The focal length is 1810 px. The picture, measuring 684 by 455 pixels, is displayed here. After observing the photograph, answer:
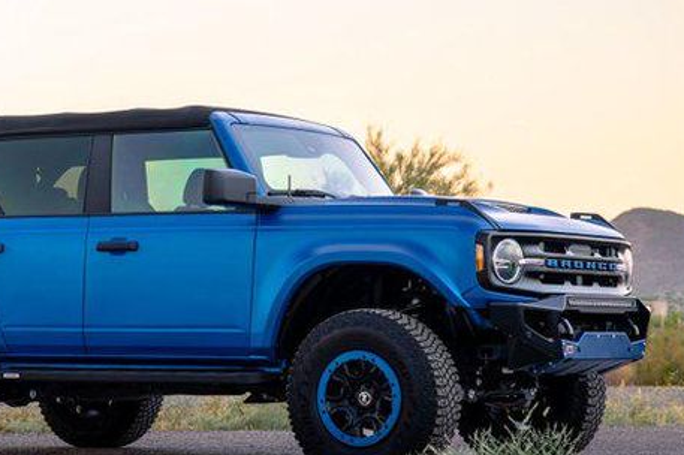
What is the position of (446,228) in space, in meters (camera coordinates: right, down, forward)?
(0.69, 0.00, 11.91)

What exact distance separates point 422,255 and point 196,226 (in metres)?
1.70

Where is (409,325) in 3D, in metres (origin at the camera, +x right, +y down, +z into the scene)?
(0.44, 0.64, 11.93)

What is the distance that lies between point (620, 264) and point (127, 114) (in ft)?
12.6

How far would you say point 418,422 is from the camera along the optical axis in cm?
1178

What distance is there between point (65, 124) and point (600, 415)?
4708 millimetres

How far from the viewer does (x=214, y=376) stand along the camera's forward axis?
1271cm

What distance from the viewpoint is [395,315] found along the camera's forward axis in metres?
12.0

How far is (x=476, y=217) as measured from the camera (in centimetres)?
1191

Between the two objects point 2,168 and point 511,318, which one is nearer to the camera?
point 511,318

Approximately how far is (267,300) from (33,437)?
6.09 m

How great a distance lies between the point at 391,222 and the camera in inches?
476

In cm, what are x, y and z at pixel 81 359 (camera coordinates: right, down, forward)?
(-195, 99, 1343)

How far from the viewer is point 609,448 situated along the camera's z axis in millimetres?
16684

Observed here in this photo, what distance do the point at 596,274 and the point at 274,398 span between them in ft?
8.14

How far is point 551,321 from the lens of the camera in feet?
39.7

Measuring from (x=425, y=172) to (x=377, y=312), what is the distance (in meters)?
31.1

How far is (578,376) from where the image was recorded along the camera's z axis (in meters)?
14.0

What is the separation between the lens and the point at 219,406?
22619mm

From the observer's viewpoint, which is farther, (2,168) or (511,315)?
(2,168)
